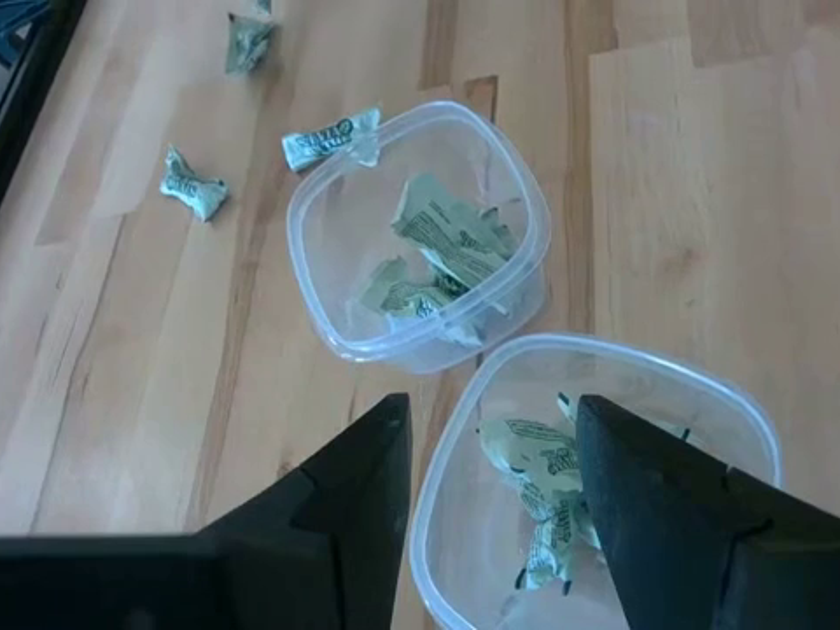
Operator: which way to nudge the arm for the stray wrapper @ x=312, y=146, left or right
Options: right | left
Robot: left
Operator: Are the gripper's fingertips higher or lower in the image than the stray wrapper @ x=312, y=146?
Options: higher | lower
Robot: lower
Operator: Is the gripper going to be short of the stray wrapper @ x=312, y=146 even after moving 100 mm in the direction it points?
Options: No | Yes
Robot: Yes
